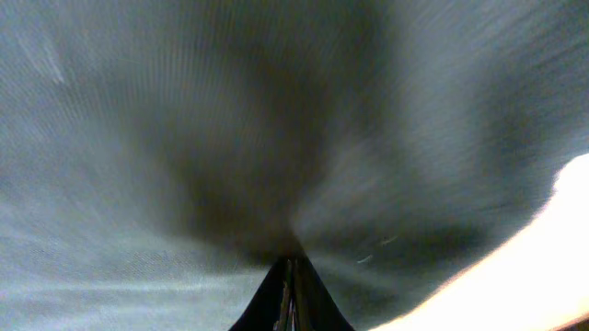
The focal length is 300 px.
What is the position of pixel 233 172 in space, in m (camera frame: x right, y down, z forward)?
(-0.015, 0.002, 0.075)

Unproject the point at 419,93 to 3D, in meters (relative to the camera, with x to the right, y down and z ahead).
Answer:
(0.027, -0.015, 0.062)

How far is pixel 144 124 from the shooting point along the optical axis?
0.066 m

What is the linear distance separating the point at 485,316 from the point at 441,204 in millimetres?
86

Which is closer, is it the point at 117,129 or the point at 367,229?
the point at 117,129

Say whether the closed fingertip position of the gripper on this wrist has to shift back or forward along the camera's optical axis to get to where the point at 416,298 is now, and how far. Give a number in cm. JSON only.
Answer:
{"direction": "forward", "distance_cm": 2.4}

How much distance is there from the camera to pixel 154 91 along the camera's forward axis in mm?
61

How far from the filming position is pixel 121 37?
0.179 ft

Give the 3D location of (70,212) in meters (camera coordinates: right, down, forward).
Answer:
(-0.063, 0.014, 0.085)

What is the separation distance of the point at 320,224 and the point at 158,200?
0.151 feet

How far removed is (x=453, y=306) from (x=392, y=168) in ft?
0.287

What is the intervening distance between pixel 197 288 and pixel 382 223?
2.85 inches

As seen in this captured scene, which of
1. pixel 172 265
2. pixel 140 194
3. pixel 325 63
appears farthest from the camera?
pixel 172 265

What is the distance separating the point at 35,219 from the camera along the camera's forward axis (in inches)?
3.41

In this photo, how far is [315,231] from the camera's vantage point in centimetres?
9.0

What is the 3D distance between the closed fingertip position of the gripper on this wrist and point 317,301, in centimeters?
3.2

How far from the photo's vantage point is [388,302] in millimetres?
120

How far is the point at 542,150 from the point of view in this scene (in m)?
0.071

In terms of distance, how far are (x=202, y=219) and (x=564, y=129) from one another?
9.3 centimetres

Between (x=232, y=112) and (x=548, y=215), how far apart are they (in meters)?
0.095

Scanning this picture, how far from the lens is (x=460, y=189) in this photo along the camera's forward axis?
8.0 cm

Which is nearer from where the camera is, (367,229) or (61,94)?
(61,94)

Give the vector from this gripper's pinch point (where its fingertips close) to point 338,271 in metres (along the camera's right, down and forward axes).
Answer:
(0.016, 0.003, 0.010)

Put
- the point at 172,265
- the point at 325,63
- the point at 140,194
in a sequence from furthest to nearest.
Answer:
1. the point at 172,265
2. the point at 140,194
3. the point at 325,63

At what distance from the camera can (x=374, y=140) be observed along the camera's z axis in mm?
70

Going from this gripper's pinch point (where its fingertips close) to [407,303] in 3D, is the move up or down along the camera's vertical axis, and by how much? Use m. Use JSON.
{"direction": "down", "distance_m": 0.023}
